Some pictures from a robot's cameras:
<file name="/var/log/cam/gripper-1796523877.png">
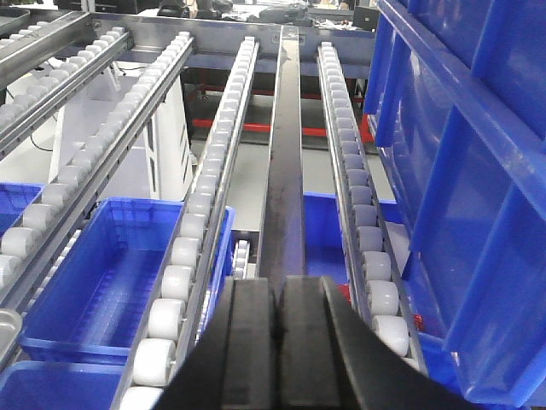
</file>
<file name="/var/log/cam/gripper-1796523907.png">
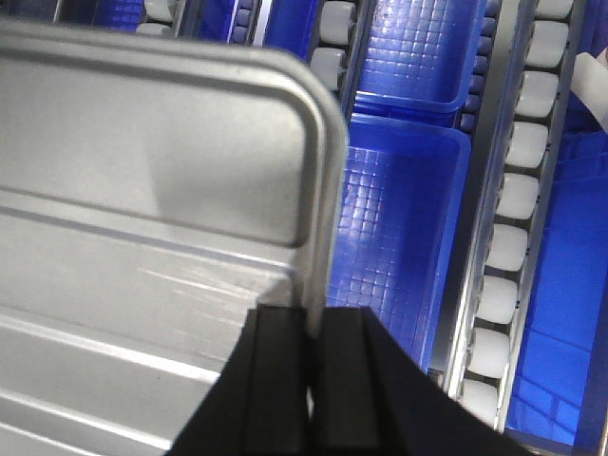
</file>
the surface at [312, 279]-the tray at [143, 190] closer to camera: surface at [312, 279]
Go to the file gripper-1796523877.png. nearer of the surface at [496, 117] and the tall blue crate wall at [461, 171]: surface at [496, 117]
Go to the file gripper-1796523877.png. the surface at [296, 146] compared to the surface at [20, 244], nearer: surface at [20, 244]
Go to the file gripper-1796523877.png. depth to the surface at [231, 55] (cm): 97
